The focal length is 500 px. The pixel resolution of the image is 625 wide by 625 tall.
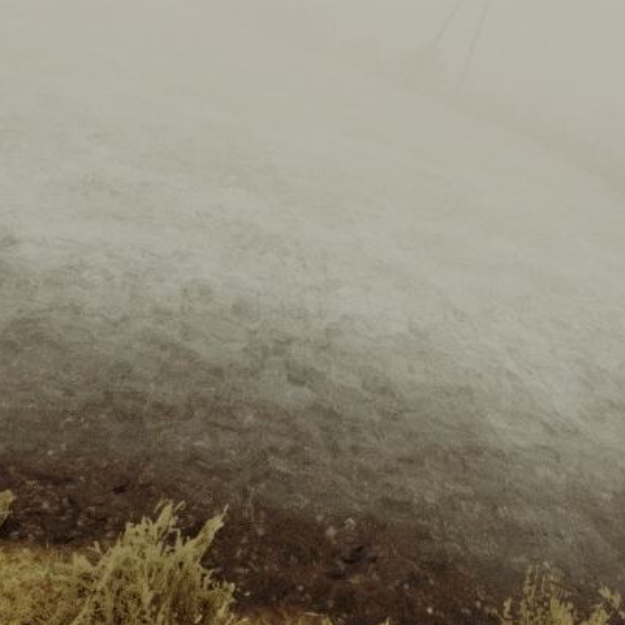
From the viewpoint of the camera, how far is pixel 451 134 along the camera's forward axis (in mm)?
20448

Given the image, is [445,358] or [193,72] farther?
[193,72]

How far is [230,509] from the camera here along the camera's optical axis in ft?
11.0

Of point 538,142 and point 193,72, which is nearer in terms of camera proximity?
point 193,72

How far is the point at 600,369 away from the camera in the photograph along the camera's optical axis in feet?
20.7

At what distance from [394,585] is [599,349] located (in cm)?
518

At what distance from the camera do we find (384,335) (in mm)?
5631

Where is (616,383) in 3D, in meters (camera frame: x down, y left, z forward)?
(0.86, -3.80, 6.09)

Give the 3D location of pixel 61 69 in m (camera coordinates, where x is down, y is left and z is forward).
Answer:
(-5.86, 5.98, 11.73)

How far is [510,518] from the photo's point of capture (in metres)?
3.89

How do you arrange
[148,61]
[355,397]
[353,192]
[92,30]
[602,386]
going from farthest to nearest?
[92,30], [148,61], [353,192], [602,386], [355,397]

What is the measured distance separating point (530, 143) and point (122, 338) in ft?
85.6

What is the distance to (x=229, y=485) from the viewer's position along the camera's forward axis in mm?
3495

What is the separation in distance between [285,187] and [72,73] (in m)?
6.72

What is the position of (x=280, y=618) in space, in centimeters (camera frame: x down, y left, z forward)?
(159, 15, 291)

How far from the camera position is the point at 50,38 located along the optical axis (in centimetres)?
1447

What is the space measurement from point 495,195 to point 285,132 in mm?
6038

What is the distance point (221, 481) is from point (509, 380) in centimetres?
345

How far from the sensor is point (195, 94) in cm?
1350

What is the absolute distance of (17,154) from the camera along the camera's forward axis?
23.2 feet

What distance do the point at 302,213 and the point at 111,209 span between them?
295 cm

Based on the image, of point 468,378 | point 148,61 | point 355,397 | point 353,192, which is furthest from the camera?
point 148,61

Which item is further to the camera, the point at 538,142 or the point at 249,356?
the point at 538,142
